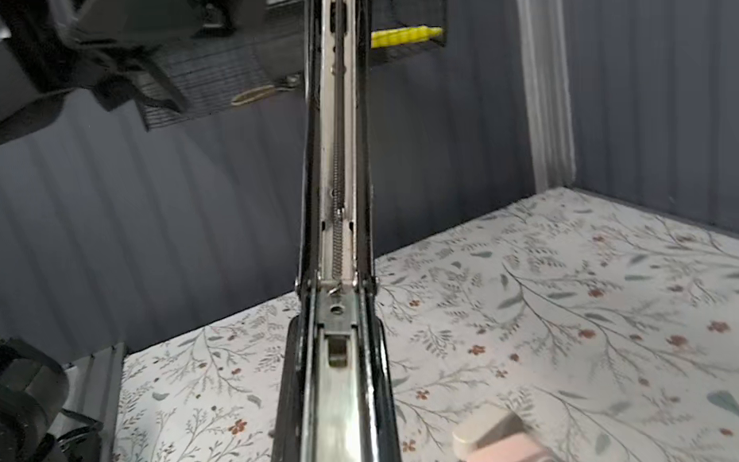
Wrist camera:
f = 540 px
shallower of point (695, 379) and point (388, 210) = point (695, 379)
depth reading for point (541, 221) (inches) = 30.7
point (262, 164) z-depth (inches) = 30.1
depth at point (181, 322) (inches) = 30.4
point (481, 113) distance from lens (inches) = 34.3
camera-to-point (187, 313) distance (inches) = 30.4
